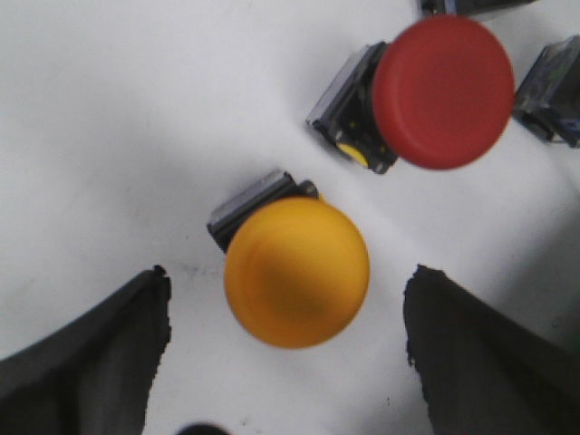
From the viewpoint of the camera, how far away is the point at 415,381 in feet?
0.690

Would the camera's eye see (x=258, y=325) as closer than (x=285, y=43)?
Yes

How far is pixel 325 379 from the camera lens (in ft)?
0.659

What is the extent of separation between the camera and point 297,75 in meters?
0.181

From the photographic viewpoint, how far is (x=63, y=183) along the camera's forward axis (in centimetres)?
16.9

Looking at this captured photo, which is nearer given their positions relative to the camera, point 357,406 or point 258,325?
point 258,325

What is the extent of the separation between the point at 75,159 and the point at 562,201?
21.6cm

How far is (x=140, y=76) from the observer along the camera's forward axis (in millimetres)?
169

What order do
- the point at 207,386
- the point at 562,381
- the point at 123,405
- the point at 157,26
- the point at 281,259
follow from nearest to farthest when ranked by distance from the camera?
1. the point at 562,381
2. the point at 123,405
3. the point at 281,259
4. the point at 157,26
5. the point at 207,386

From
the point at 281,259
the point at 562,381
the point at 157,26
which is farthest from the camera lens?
the point at 157,26

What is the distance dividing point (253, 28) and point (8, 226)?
119mm

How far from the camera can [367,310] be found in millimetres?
201

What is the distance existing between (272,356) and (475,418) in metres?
0.122

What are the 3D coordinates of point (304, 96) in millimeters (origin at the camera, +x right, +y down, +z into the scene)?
(5, -42, 183)

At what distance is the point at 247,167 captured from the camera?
182mm

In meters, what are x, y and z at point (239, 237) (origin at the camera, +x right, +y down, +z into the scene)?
(-0.013, 0.010, 0.112)

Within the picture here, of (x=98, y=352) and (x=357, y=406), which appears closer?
(x=98, y=352)

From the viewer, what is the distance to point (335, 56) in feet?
0.602

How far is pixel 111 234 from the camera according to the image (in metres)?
0.174

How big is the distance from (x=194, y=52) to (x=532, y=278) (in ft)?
0.608

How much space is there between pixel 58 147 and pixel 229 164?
0.208 ft

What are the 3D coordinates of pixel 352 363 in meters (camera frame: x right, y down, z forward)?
(0.028, 0.075, 0.203)

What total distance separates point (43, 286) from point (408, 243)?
15.1 centimetres
